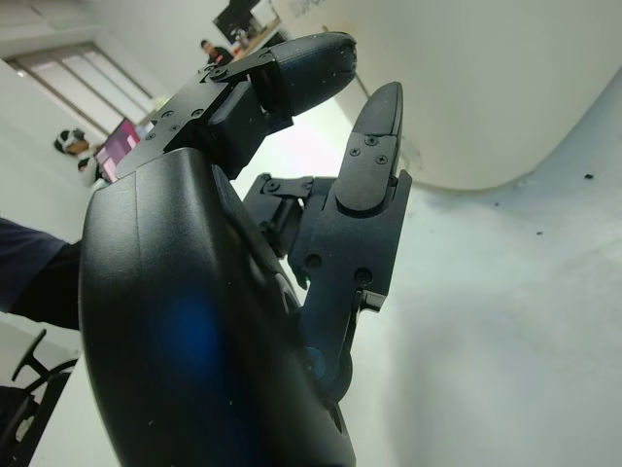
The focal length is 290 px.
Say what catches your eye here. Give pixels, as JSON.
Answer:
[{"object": "lit monitor", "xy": [121, 146]}]

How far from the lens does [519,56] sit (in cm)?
11.6

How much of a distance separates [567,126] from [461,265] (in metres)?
0.082

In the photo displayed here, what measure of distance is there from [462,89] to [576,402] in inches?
4.78

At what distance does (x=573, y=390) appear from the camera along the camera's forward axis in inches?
3.57

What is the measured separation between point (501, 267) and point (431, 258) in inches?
1.31

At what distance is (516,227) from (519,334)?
0.166ft

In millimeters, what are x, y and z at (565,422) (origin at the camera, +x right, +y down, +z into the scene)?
(83, 62, 88)

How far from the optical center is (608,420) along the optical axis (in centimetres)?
8.1

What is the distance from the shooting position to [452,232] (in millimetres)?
158

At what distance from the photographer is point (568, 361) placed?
0.315ft

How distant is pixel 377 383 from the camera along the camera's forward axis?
0.139 metres

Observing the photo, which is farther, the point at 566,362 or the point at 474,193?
the point at 474,193

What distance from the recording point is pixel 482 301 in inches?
5.01

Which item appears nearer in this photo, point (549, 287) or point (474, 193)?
point (549, 287)

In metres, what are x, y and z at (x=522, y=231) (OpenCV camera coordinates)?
(0.100, 0.002, 0.132)

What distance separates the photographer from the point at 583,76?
12.7 cm

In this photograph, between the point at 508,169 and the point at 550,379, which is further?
the point at 508,169
